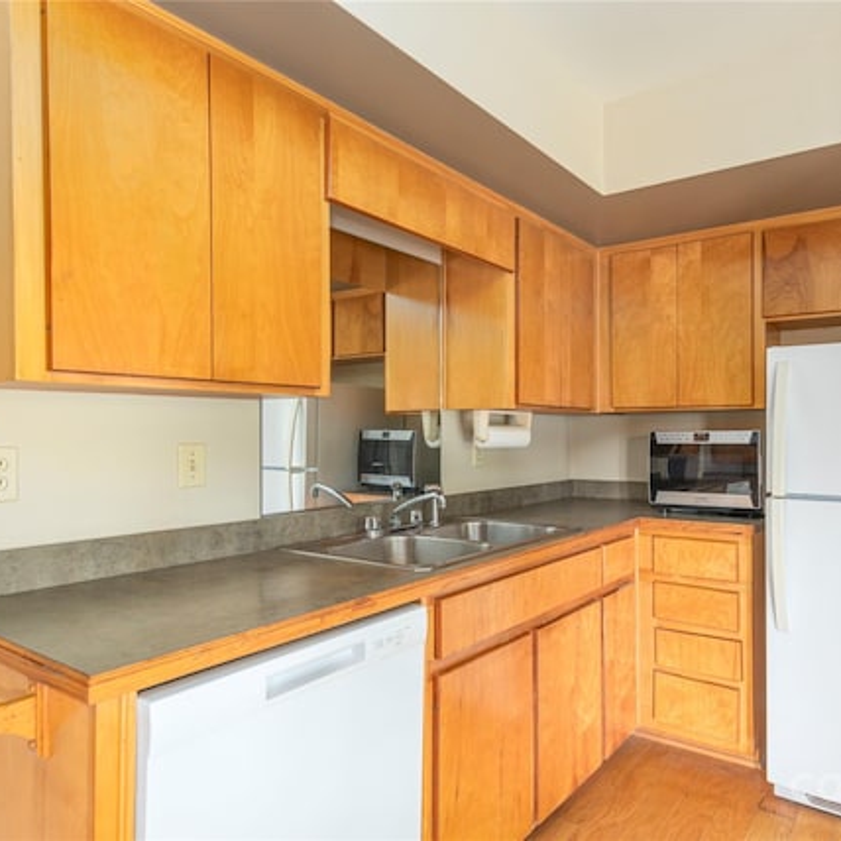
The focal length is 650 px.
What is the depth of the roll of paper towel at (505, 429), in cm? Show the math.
Edges: (471, 429), (531, 429)
Real span ~ 25.3 cm
Apparent span = 531 - 471 = 60 px
Distance = focal length * real span / apparent span = 650 * 25.3 / 60 = 274.1 cm
